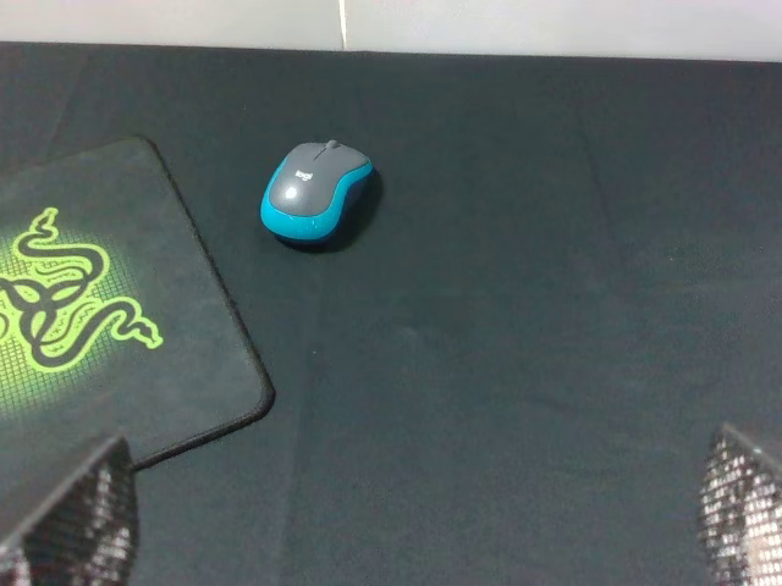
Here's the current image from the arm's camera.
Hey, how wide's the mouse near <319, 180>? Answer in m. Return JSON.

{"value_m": 0.057}

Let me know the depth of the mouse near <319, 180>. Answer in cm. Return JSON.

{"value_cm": 48.9}

